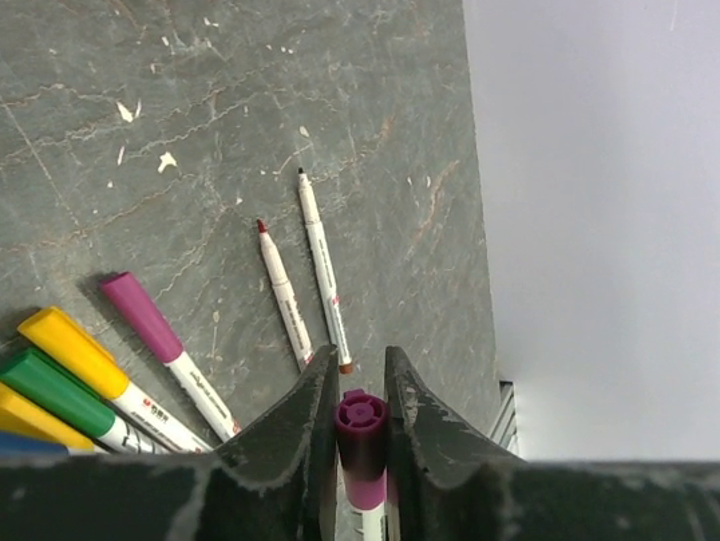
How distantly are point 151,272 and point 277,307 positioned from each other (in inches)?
3.34

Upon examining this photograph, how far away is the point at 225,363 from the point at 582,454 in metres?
0.665

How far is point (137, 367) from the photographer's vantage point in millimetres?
206

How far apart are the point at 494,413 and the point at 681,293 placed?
0.897ft

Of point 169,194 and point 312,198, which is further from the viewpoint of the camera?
point 312,198

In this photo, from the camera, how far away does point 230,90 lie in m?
0.262

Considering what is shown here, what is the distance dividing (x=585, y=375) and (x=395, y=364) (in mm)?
668

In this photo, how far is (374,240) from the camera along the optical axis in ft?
1.290

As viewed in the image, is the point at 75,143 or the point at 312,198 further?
the point at 312,198

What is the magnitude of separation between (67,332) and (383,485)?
11.5cm

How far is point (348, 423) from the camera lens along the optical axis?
0.108 m

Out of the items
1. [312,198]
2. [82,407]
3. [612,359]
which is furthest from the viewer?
[612,359]

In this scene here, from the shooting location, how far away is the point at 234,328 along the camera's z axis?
0.841 ft

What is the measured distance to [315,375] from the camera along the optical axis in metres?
0.114

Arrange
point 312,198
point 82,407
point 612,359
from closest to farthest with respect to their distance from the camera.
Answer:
point 82,407
point 312,198
point 612,359

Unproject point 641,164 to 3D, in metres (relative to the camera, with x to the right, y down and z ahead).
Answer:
(0.331, -0.125, 0.607)

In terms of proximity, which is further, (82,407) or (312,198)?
(312,198)

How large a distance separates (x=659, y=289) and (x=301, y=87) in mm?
531

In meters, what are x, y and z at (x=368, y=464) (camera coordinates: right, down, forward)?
(0.002, 0.044, 0.117)

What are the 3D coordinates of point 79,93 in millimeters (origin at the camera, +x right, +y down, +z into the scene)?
(-101, -64, 191)

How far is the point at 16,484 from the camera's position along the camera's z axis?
0.110 ft

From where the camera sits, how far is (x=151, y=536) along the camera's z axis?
0.102 ft

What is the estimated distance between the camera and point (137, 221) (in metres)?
0.210
